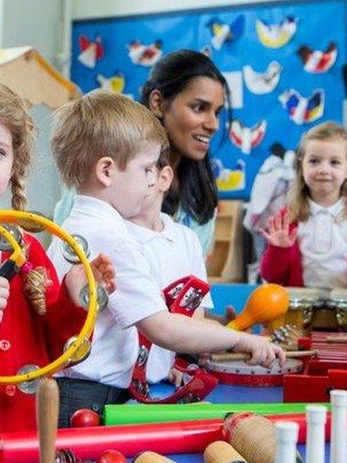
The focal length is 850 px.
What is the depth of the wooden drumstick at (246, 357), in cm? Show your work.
Opposite edges: (207, 358), (318, 353)
Physical size ≈ 22.8 cm
Size in pixels = √((318 - 207)² + (358 - 353)²) = 111 px
Distance from the camera = focal length · physical size / size in pixels = 850 · 22.8 / 111 = 174.6 cm
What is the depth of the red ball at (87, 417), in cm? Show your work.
Opposite edges: (70, 419), (100, 418)
Physical size ≈ 4.5 cm
Size in pixels = √((100 - 70)² + (419 - 418)²) = 30 px
Distance from the camera = focal length · physical size / size in pixels = 850 · 4.5 / 30 = 127.5 cm
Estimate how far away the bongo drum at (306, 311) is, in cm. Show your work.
Opposite edges: (288, 295), (326, 295)
Physical size ≈ 10.6 cm
Size in pixels = 326 - 288 = 38 px
Distance from the camera = focal length · physical size / size in pixels = 850 · 10.6 / 38 = 237.1 cm
